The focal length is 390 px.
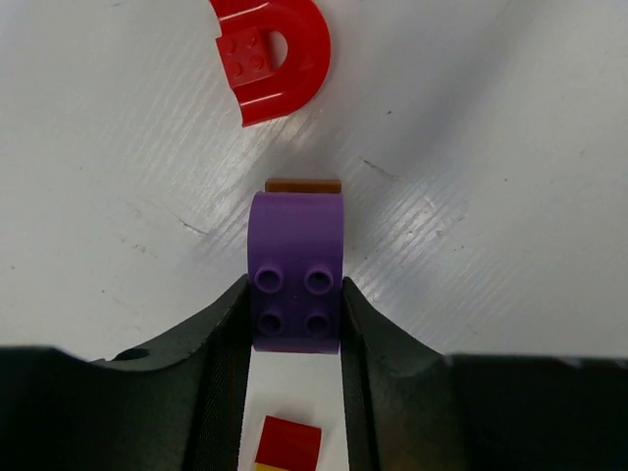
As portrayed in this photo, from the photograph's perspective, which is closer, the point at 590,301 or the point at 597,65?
the point at 597,65

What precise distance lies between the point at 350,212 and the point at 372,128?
37 millimetres

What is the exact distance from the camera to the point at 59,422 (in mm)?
39

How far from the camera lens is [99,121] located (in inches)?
6.37

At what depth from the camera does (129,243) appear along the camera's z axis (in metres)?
0.179

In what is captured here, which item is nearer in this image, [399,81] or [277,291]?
[277,291]

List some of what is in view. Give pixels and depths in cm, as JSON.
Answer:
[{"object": "purple brick", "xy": [295, 246], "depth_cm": 12.7}]

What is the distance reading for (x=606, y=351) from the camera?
18.6cm

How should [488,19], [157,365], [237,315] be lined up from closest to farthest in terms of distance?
[157,365], [237,315], [488,19]

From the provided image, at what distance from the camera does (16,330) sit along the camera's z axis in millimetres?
197

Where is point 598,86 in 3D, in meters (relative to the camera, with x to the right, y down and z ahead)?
(0.112, -0.059, 0.149)

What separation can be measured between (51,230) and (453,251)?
18.7cm

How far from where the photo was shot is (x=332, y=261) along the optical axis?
0.128 meters

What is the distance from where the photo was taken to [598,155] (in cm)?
15.7

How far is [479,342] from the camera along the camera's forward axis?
0.188m

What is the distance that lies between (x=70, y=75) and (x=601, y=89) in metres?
0.214

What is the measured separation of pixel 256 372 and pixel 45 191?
0.132 m

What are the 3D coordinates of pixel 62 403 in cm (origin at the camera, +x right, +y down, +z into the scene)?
(-2.6, 1.7, 4.0)
